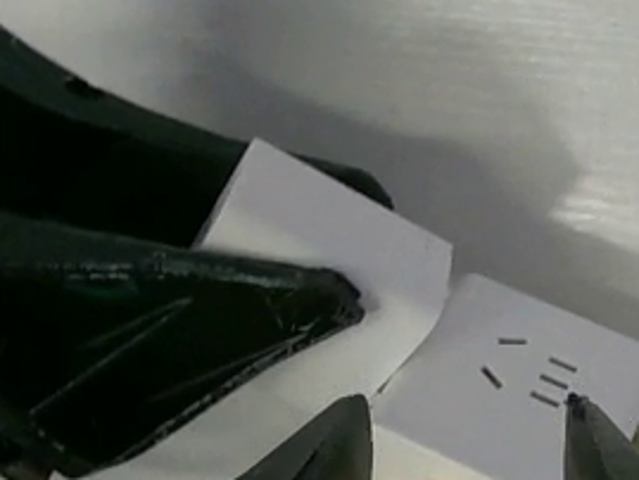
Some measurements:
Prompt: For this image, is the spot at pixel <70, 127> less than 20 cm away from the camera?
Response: no

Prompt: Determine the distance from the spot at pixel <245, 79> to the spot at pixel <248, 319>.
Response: Roughly 11 cm.

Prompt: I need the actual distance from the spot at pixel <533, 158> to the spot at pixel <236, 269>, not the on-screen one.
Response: Approximately 10 cm.

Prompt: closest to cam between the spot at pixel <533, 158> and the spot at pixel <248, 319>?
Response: The spot at pixel <248, 319>, it seems.

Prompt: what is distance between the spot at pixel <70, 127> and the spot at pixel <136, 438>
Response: Around 8 cm.

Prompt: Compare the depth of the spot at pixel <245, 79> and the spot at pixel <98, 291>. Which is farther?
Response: It's the spot at pixel <245, 79>.

